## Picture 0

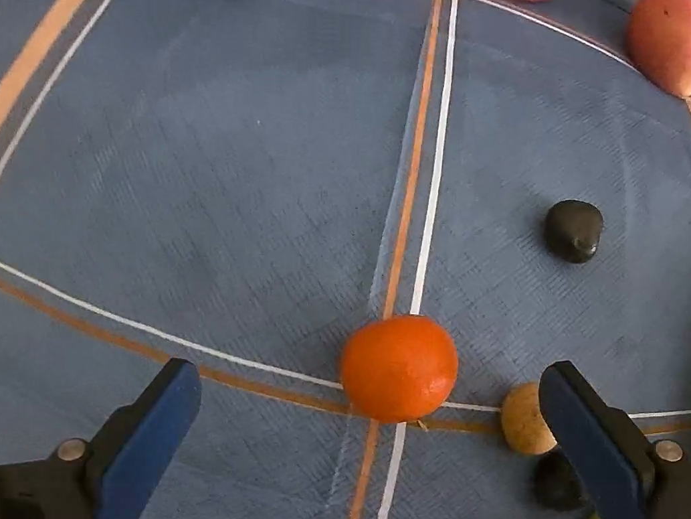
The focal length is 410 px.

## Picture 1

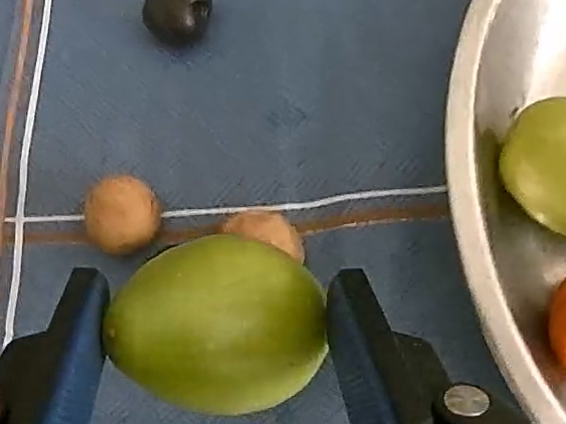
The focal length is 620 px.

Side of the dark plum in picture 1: left.
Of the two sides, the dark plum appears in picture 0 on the right.
